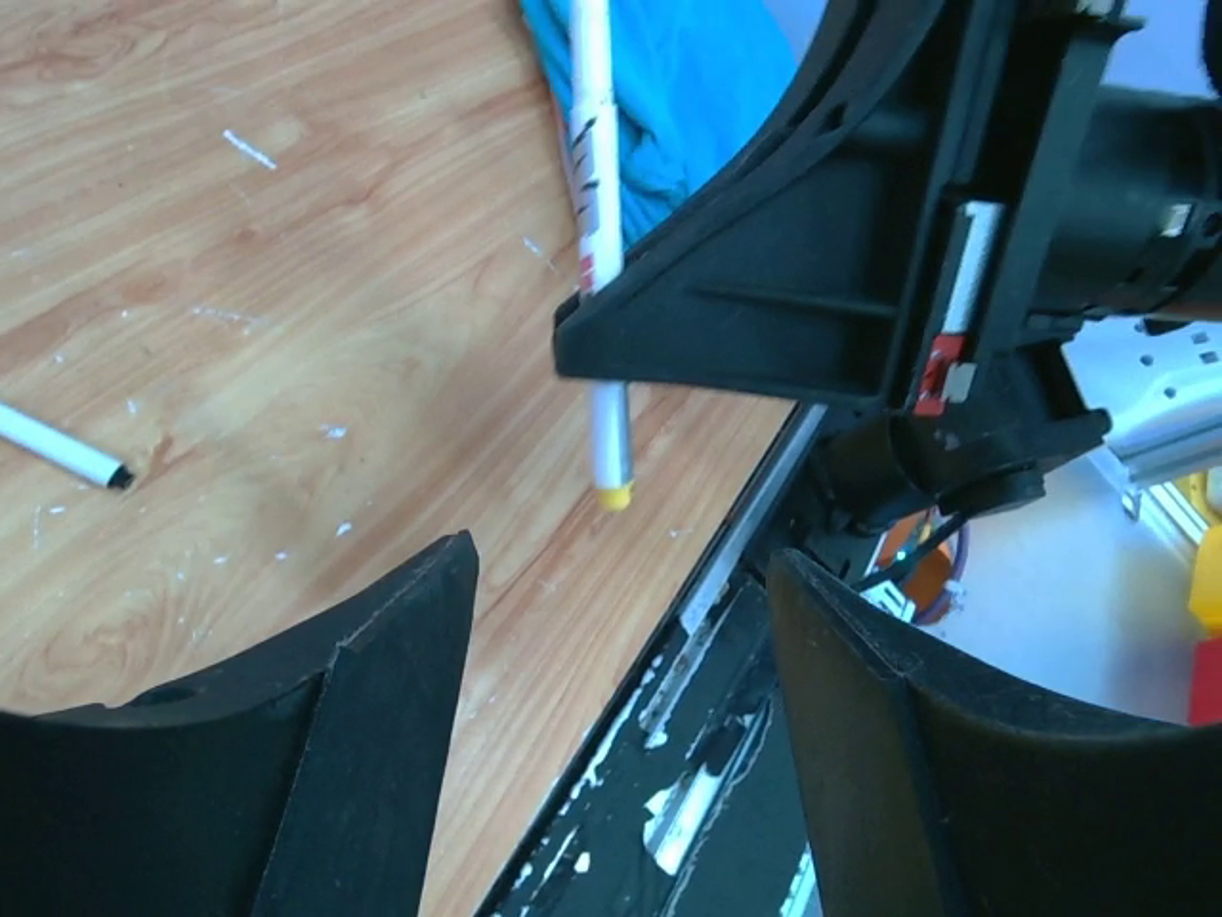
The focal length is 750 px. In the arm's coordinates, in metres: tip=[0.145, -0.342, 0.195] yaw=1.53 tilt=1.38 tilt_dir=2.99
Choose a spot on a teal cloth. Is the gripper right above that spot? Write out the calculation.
Teal cloth: at (701, 71)
Spot straight below the gripper: (394, 695)
Error right in the image: about 0.122 m
Error up in the image: about 0.408 m
Image right, in the arm's axes = (cos(yaw), sin(yaw)) = (cos(1.53), sin(1.53)) = (0.041, 0.999)
Image up, in the arm's axes = (-sin(yaw), cos(yaw)) = (-0.999, 0.041)
Move = error right * image right + error up * image up = 0.122 * (0.041, 0.999) + 0.408 * (-0.999, 0.041) = (-0.403, 0.139) m
Goal = tip + move = (0.145, -0.342) + (-0.403, 0.139) = (-0.258, -0.203) m
Length of the move = sqrt((-0.403)^2 + 0.139^2) = 0.426 m
Lined up (within 0.02 m)? 0.426 >= 0.02, so no
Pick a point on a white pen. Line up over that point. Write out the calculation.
White pen: at (592, 123)
Spot straight below the gripper: (394, 695)
Error right in the image: about -0.023 m, ignoring height (the point only appears right of the landing spot because of the viewpoint)
Error up in the image: about 0.087 m
Image right, in the arm's axes = (cos(yaw), sin(yaw)) = (cos(1.53), sin(1.53)) = (0.041, 0.999)
Image up, in the arm's axes = (-sin(yaw), cos(yaw)) = (-0.999, 0.041)
Move = error right * image right + error up * image up = -0.023 * (0.041, 0.999) + 0.087 * (-0.999, 0.041) = (-0.088, -0.019) m
Goal = tip + move = (0.145, -0.342) + (-0.088, -0.019) = (0.057, -0.361) m
Length of the move = sqrt((-0.088)^2 + (-0.019)^2) = 0.090 m
Lined up before moving (within 0.02 m)? 0.090 >= 0.02, so no
